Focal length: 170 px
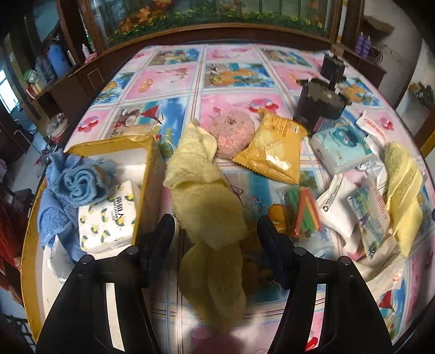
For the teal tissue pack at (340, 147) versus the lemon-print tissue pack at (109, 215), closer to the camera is the lemon-print tissue pack.
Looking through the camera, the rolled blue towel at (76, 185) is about 3.9 inches away.
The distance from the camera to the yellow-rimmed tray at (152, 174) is 5.2 inches.
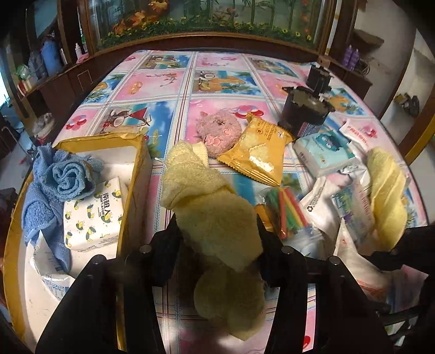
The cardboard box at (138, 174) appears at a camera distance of 4.9 inches.
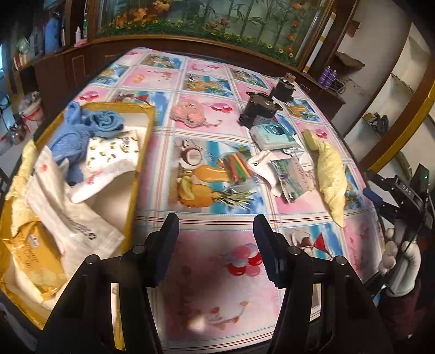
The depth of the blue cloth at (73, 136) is 5.6 inches.
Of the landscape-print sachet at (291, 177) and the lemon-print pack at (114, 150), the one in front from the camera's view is the lemon-print pack.
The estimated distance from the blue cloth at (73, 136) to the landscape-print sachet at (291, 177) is 12.0 inches.
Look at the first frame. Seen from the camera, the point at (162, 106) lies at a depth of 9.1 inches.
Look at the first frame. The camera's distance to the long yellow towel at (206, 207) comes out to 4.2 inches.
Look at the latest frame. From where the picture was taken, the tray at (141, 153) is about 6.3 inches away.
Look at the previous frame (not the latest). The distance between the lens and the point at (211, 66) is 13.4 inches.
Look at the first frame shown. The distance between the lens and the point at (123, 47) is 30.8 inches.
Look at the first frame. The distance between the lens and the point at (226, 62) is 12.1 inches.
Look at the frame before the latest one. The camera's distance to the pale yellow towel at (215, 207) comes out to 3.7 inches.
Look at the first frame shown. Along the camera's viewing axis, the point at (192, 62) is 12.6 inches out.
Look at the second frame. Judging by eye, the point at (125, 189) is 5.3 inches from the camera.
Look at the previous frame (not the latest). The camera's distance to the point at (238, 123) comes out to 6.8 inches.
